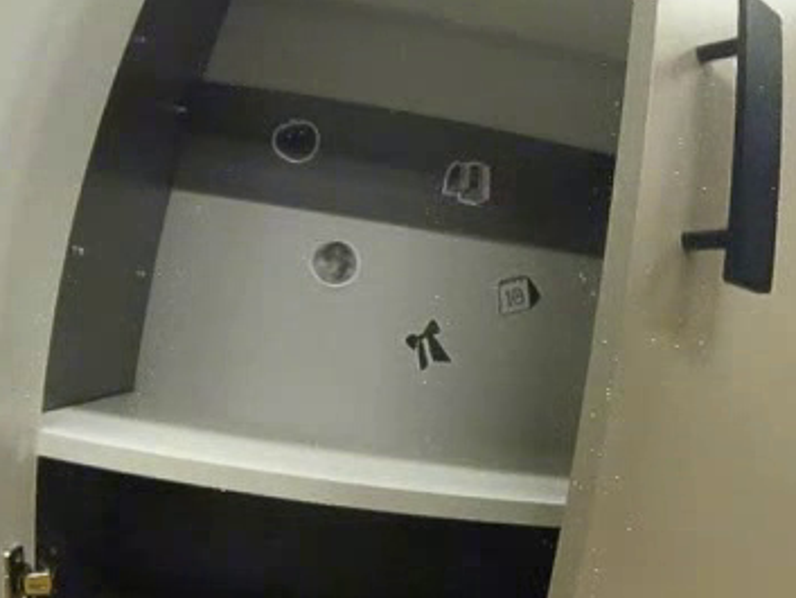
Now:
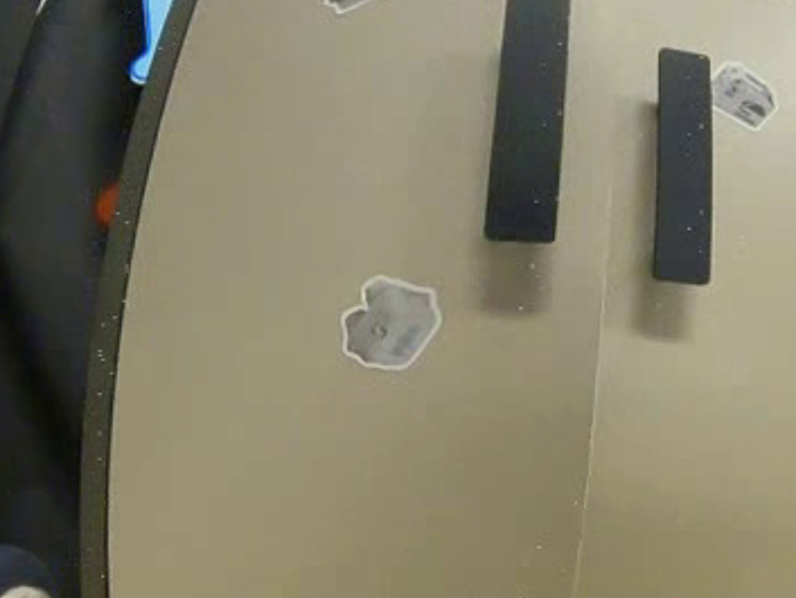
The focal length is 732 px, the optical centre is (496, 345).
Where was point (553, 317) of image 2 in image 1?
moved
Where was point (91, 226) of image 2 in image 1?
hidden
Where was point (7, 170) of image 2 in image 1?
out of view
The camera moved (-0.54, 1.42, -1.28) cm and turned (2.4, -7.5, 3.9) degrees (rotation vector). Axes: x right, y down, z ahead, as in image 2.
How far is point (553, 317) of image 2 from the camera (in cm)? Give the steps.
Same point in image 1: it moved, so can't triangulate
Depth by eye ≈ 32.2 cm
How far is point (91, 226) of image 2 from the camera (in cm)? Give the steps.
Same point in image 1: hidden, so can't triangulate
Depth by eye ≈ 100.9 cm
